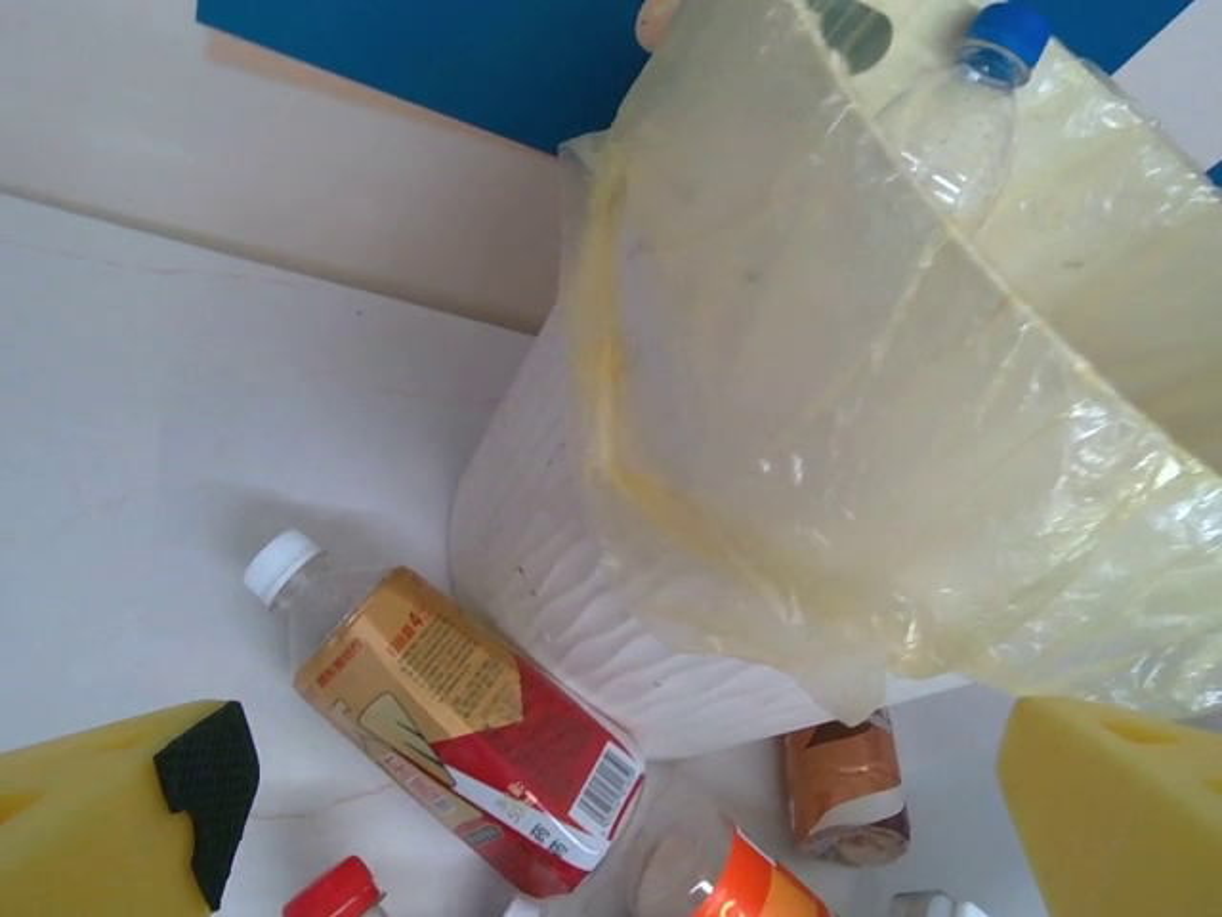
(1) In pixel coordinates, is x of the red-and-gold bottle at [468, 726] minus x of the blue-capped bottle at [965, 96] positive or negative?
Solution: negative
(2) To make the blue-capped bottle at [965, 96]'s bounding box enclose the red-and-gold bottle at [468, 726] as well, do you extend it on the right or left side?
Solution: left
